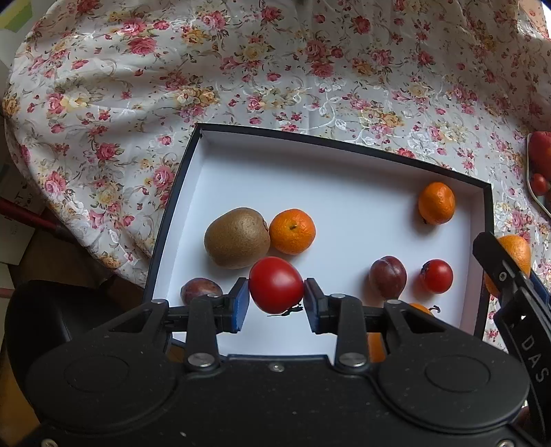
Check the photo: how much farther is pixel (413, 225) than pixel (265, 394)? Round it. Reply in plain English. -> Pixel (413, 225) is more remote from the camera than pixel (265, 394) by 19 cm.
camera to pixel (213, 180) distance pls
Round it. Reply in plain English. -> Along the camera's viewing axis, pixel (213, 180) is 27 cm out.
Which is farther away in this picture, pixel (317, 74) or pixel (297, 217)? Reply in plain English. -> Measured from the camera, the farther of pixel (317, 74) and pixel (297, 217) is pixel (317, 74).
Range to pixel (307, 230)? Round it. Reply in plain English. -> From the look of it, pixel (307, 230) is 22 cm from the camera.
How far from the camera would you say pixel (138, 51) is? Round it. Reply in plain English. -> Looking through the camera, pixel (138, 51) is about 19 cm away.
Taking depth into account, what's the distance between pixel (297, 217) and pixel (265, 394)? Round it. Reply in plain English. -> Measured point to point, pixel (297, 217) and pixel (265, 394) are 18 cm apart.
